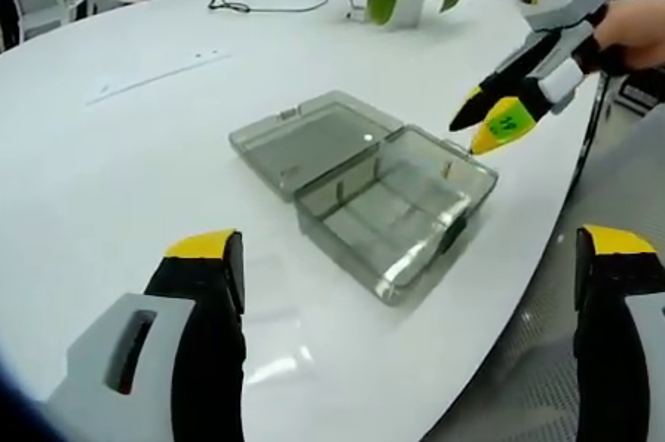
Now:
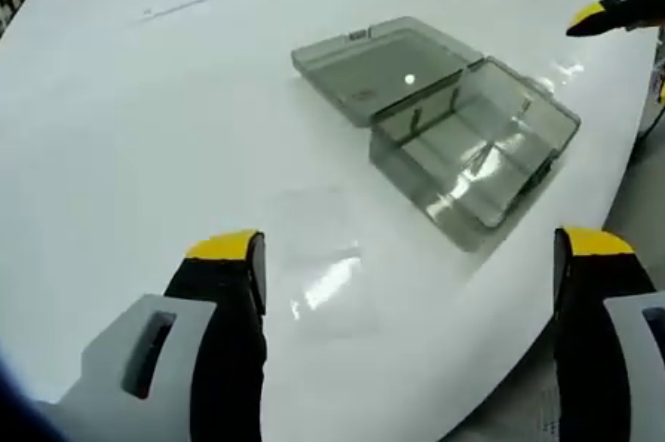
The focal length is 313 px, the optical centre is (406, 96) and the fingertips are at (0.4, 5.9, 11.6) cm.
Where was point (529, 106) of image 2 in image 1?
[449, 167]
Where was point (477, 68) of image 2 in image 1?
[395, 138]
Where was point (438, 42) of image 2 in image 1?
[363, 114]
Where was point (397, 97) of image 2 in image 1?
[317, 173]
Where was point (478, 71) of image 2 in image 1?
[397, 141]
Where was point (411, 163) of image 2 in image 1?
[331, 235]
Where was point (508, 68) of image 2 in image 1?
[427, 134]
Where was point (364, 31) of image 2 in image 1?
[294, 110]
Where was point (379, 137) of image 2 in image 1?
[303, 212]
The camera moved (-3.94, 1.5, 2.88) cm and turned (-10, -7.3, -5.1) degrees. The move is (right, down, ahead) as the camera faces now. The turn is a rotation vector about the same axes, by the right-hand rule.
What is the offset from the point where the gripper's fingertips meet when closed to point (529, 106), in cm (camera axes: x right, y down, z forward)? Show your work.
Same point in image 1: (449, 167)
Lens distortion: too large to triangulate
Estimated depth ≈ 29.3 cm
Right of the camera ≈ 12.2 cm
Down from the camera ≈ 0.9 cm
Offset = (right, down, depth) − fingertips = (12.2, 0.9, 29.3) − (0.4, 5.9, 11.6) = (11.8, -5.0, 17.7) cm
Between the fingers? no
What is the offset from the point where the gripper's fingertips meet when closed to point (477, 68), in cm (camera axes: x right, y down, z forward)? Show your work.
Same point in image 1: (395, 138)
Lens distortion: small
Corrected for the turn = (395, 138) rotated by (10, 7.3, 5.1) degrees = (434, 84)
Parallax in x = 434 − 477 = -43 px
Pixels from centre = 434 − 406 = 28 px
Depth = (focal length × move right − pixels from centre × move ahead) / parallax = (313 × (-3.94) − 28 × 2.88) / (-43) = (-1233.22 − 80.64) / (-43) = -1313.86 / (-43) = 30.6 cm
Right of the camera ≈ 7.1 cm
Down from the camera ≈ -2.7 cm
Offset = (right, down, depth) − fingertips = (7.1, -2.7, 30.6) − (0.4, 5.9, 11.6) = (6.7, -8.6, 19.0) cm
Between the fingers? no
